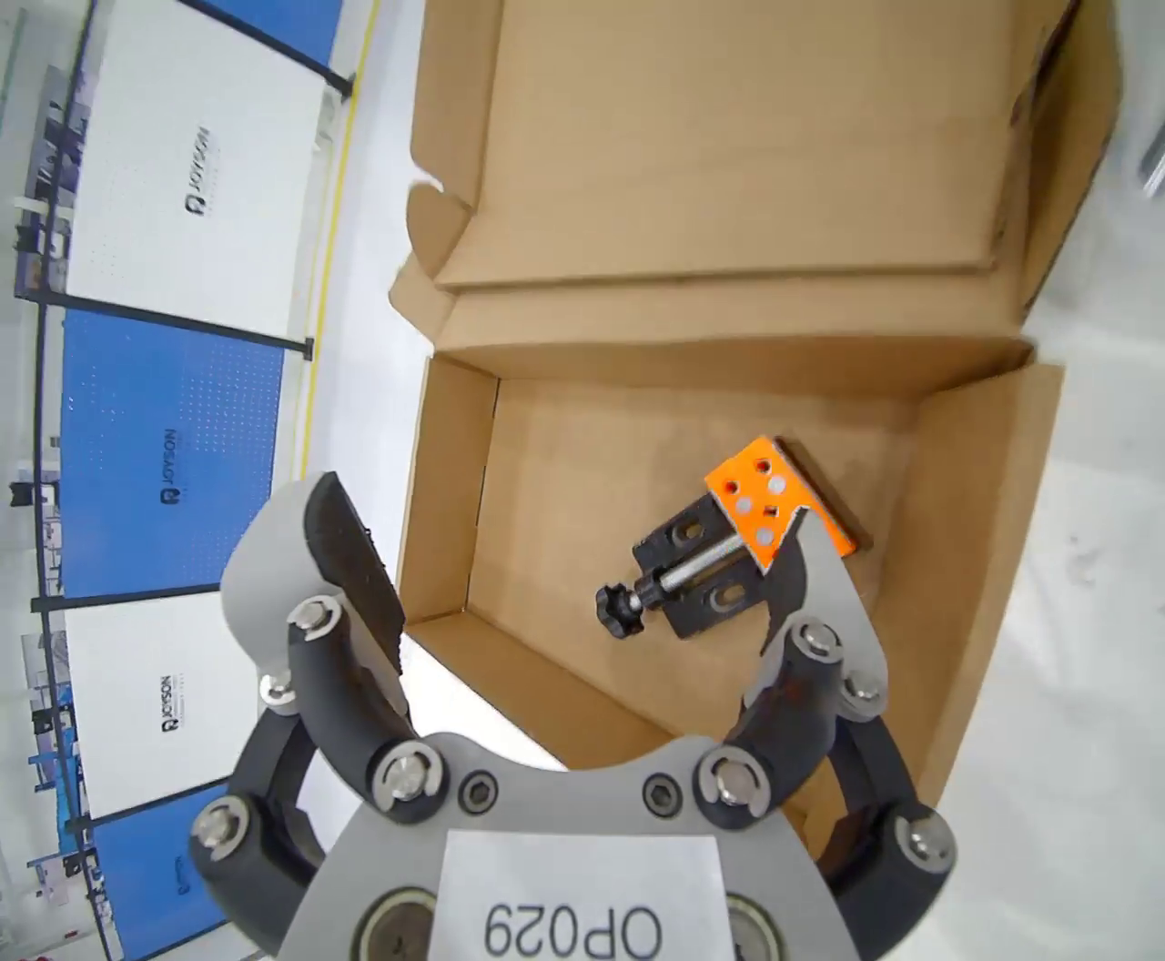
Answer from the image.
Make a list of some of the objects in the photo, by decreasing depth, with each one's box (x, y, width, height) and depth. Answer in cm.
1. blue partition panel: [94, 785, 132, 176], 252.3 cm
2. white partition panel: [66, 592, 192, 225], 240.6 cm
3. blue partition panel: [60, 311, 224, 286], 218.5 cm
4. white partition panel: [66, 0, 258, 336], 188.4 cm
5. open cardboard box: [390, 0, 697, 804], 31.1 cm
6. open cardboard box: [409, 0, 664, 289], 24.4 cm

